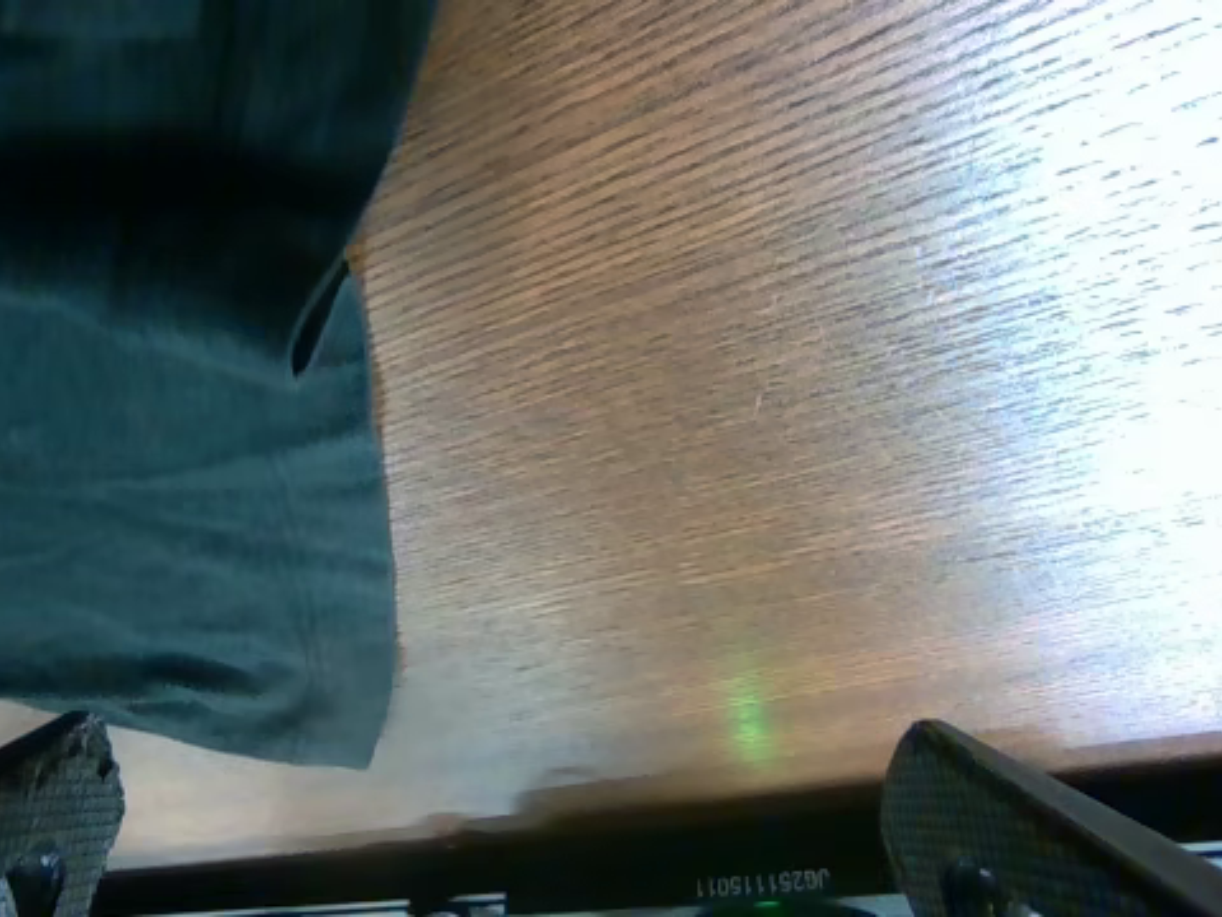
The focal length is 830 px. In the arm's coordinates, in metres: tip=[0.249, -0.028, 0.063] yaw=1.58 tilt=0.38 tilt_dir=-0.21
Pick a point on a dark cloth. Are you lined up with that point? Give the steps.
Dark cloth: at (42, 485)
Where the gripper would land: (540, 349)
Error right in the image ≈ -0.112 m
Error up in the image ≈ -0.047 m
Image right, in the arm's axes = (cos(yaw), sin(yaw)) = (cos(1.58), sin(1.58)) = (-0.009, 1.000)
Image up, in the arm's axes = (-sin(yaw), cos(yaw)) = (-1.000, -0.009)
Move = error right × image right + error up × image up = -0.112 × (-0.009, 1.000) + (-0.047) × (-1.000, -0.009) = (0.048, -0.112) m
New position = tip + move = (0.249, -0.028) + (0.048, -0.112) = (0.297, -0.140) m
Distance to move = √(0.048² + (-0.112)²) = 0.122 m
Lined up (within 0.02 m)? 0.122 ≥ 0.02, so no
